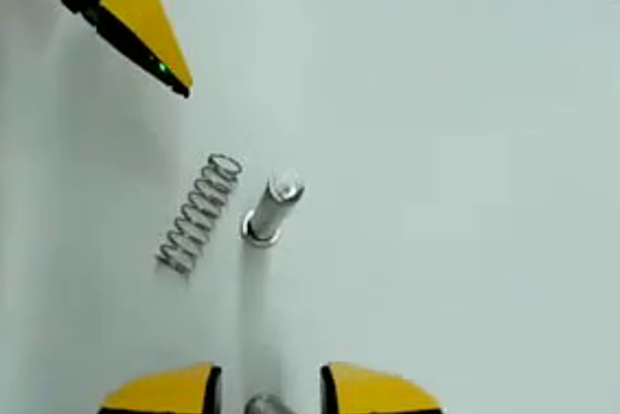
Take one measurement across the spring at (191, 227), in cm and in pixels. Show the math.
Physical size ~ 5.5 cm
Edge pixels: (171, 267), (229, 156)
Apparent size = sqrt((229 - 171)**2 + (267 - 156)**2) = 125 px
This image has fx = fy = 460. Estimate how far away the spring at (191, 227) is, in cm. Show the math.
Distance from the camera = focal length * physical size / apparent size = 460 * 5.5 / 125 = 20.2 cm
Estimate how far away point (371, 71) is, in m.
0.241
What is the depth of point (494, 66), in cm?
25.9
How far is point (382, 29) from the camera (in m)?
0.253
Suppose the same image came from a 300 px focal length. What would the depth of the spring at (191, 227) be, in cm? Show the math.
Distance from the camera = focal length * physical size / apparent size = 300 * 5.5 / 125 = 13.2 cm
